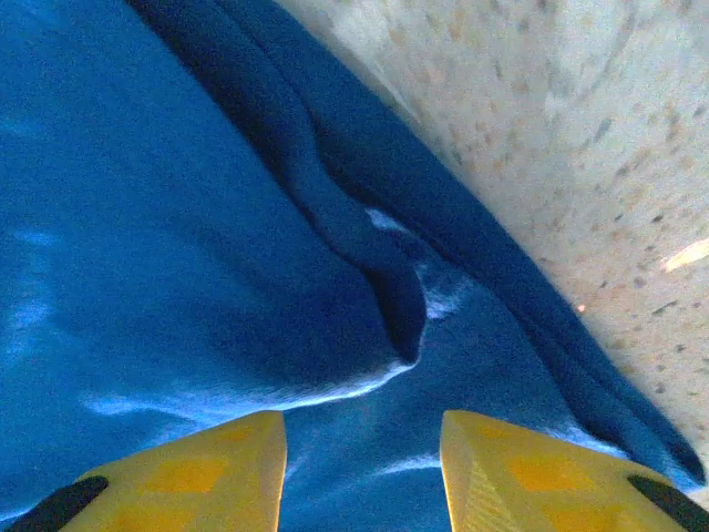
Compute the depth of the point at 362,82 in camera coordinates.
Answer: 95 mm
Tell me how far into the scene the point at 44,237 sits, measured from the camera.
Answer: 121 mm
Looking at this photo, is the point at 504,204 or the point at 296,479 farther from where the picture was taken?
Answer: the point at 296,479
